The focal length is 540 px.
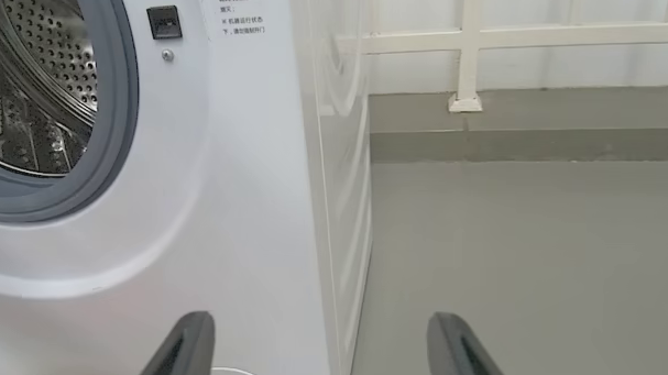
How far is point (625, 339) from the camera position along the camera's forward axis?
0.668m

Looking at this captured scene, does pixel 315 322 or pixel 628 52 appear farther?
pixel 628 52

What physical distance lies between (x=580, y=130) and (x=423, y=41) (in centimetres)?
35.1

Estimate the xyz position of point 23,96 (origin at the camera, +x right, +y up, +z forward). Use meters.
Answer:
(-0.423, 0.125, 0.725)

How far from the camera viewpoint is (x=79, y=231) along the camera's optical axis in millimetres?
475

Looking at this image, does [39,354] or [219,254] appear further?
[39,354]

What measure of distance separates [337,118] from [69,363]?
37.6 centimetres

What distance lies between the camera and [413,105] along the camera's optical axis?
122.9 cm

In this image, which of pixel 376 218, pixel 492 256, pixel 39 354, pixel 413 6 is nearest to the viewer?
pixel 39 354

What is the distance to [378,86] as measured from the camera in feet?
4.139

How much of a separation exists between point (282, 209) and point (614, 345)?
1.600ft

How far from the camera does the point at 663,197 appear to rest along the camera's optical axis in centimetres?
95.6

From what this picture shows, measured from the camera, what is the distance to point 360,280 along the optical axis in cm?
71.9

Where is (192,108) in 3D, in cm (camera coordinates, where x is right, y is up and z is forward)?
(-10.5, 5.8, 40.0)

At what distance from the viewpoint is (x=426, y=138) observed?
1.131 metres

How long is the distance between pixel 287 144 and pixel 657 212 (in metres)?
0.780

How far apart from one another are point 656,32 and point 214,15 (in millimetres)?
1056

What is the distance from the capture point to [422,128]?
44.64 inches

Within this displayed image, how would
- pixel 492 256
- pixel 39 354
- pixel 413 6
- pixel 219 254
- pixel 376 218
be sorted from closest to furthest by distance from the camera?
pixel 219 254, pixel 39 354, pixel 492 256, pixel 376 218, pixel 413 6

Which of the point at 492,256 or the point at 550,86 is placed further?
the point at 550,86

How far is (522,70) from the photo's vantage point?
1255mm

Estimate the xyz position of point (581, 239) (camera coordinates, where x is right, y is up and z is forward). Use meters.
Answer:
(0.385, -0.082, 0.869)

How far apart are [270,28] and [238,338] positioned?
0.278 m
